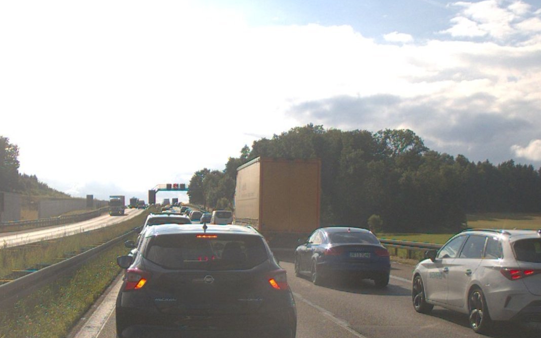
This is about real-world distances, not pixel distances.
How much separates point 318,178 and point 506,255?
75.1 feet

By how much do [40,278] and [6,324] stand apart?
311cm

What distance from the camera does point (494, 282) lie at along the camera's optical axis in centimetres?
1157

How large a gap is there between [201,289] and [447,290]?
677cm

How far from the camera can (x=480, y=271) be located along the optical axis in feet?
39.3

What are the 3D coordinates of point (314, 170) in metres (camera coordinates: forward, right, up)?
(34.08, 1.79, -0.05)

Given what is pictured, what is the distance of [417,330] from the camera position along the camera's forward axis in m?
11.8

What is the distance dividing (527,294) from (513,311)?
1.00ft

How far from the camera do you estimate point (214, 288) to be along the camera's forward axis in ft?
24.3

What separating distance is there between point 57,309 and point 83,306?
1217 mm

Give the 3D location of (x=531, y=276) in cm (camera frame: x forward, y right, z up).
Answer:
(1112, 348, -137)

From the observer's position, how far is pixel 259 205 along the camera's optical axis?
111 feet

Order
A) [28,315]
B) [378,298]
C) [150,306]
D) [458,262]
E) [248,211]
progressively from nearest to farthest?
[150,306] < [28,315] < [458,262] < [378,298] < [248,211]

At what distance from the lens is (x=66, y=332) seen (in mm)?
10414

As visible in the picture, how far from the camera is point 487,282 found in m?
11.7

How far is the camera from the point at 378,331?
457 inches

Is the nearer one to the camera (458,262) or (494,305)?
(494,305)

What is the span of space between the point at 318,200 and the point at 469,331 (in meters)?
22.4

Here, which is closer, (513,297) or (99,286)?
(513,297)

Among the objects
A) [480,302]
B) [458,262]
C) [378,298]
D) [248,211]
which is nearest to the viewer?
[480,302]

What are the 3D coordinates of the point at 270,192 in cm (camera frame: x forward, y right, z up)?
(3380, 0, -91)

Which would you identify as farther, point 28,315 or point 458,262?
point 458,262

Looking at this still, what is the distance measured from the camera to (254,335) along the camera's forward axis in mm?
7388
